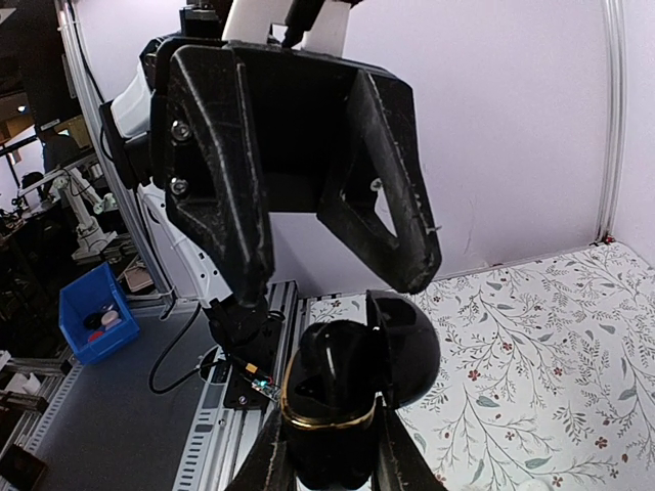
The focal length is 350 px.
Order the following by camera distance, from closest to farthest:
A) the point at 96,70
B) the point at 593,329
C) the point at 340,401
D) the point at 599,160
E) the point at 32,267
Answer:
1. the point at 340,401
2. the point at 593,329
3. the point at 96,70
4. the point at 599,160
5. the point at 32,267

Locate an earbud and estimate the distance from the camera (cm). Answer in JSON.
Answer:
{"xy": [319, 368], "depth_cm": 7.5}

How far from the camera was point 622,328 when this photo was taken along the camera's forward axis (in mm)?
411

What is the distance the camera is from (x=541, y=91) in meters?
0.522

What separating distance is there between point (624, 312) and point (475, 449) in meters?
0.365

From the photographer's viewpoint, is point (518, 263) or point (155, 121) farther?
point (518, 263)

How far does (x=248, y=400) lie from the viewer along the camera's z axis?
471 mm

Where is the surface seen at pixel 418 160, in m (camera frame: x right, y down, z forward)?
(0.026, -0.025, 0.099)

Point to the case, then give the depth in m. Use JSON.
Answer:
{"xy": [325, 435], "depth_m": 0.066}

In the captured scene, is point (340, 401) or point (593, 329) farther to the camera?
point (593, 329)

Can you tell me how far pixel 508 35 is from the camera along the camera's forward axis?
478 millimetres

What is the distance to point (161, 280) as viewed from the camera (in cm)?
72.1

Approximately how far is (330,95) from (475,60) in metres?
0.528

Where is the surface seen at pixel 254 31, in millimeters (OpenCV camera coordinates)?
(-29, -84, 118)

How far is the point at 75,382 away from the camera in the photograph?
0.555m

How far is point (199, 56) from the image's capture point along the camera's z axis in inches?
3.53

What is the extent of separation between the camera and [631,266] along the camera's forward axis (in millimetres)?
517

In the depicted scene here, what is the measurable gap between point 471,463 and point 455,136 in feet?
1.699

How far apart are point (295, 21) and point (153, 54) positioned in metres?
0.159
